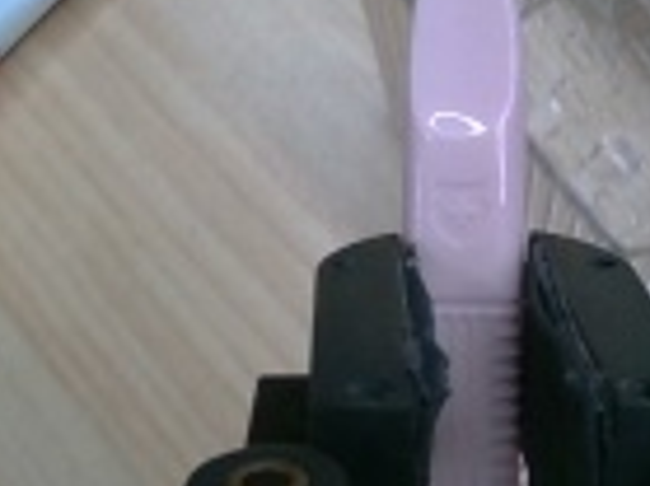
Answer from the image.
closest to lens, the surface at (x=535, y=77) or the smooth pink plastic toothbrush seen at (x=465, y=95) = smooth pink plastic toothbrush seen at (x=465, y=95)
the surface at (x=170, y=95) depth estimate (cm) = 27
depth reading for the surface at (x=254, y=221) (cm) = 26
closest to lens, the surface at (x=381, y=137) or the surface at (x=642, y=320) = surface at (x=642, y=320)
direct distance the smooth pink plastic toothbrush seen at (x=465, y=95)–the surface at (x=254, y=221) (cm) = 17
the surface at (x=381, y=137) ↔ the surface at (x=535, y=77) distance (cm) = 4
